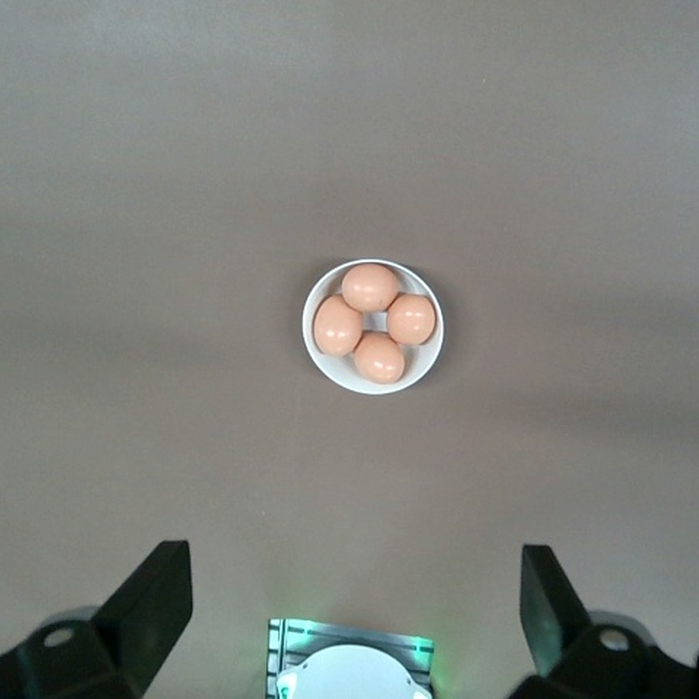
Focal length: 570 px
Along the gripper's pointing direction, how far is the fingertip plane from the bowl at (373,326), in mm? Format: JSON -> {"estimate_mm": 338}
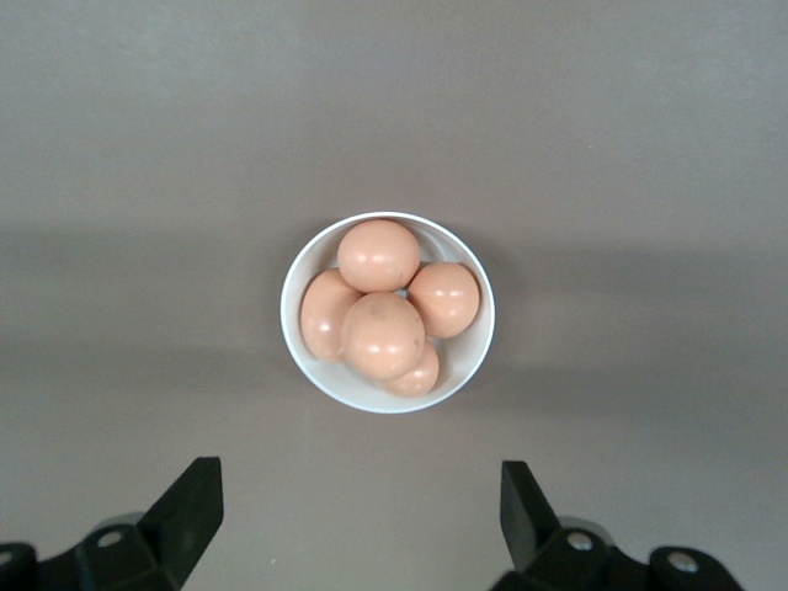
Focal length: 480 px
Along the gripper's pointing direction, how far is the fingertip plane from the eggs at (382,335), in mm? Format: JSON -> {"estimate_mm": 70}
